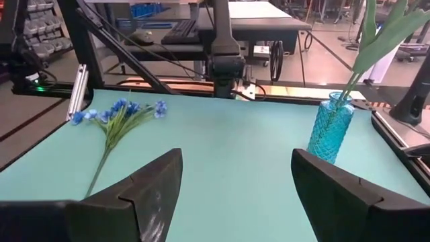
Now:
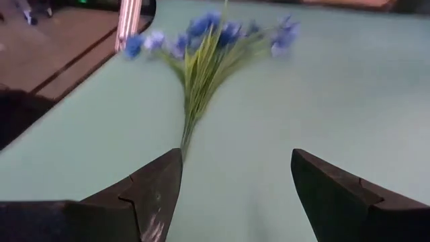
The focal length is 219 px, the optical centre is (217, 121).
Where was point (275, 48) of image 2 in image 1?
[156, 114]
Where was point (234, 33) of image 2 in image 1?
[135, 108]
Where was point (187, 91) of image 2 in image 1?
[107, 138]
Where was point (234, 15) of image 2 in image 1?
[138, 98]
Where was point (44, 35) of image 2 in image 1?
out of view
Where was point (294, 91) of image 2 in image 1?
[161, 133]
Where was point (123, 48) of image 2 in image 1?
[71, 119]
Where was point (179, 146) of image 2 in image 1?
[101, 161]
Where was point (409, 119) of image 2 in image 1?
[204, 139]
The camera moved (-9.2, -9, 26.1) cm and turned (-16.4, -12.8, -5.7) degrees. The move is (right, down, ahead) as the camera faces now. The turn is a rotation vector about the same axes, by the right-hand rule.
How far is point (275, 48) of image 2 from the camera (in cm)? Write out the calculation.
Match in image 1: (156, 114)
Lens distortion: small
Corrected for the turn = (156, 114) rotated by (16.4, 12.8, 5.7) degrees = (209, 46)
Parallax in x = 209 - 275 = -66 px
Pixels from centre = 209 - 217 = -8 px
Depth = (focal length × move right - pixels from centre × move ahead) / parallax = (219 × (-9.2) - (-8) × 26.1) / (-66) = (-2014.8 - (-208.8)) / (-66) = -1806 / (-66) = 27.4 cm
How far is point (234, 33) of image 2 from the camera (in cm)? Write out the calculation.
Match in image 1: (135, 108)
Lens distortion: small
Corrected for the turn = (135, 108) rotated by (16.4, 12.8, 5.7) degrees = (189, 39)
Parallax in x = 189 - 234 = -45 px
Pixels from centre = 189 - 217 = -28 px
Depth = (focal length × move right - pixels from centre × move ahead) / parallax = (219 × (-9.2) - (-28) × 26.1) / (-45) = (-2014.8 - (-730.8)) / (-45) = -1284 / (-45) = 28.5 cm
